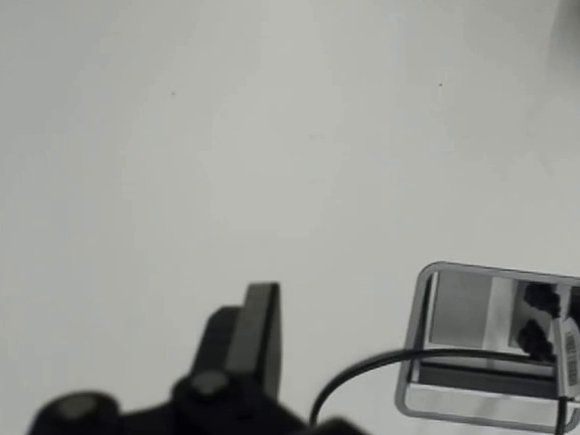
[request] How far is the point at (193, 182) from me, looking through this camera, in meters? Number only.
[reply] 0.573
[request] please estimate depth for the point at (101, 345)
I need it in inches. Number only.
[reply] 25.8
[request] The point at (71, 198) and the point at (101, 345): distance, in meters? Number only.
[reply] 0.141
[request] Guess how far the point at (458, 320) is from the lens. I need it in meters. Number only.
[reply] 0.606
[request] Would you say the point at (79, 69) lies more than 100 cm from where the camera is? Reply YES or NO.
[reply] NO.
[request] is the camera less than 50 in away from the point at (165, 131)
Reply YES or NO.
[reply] YES.
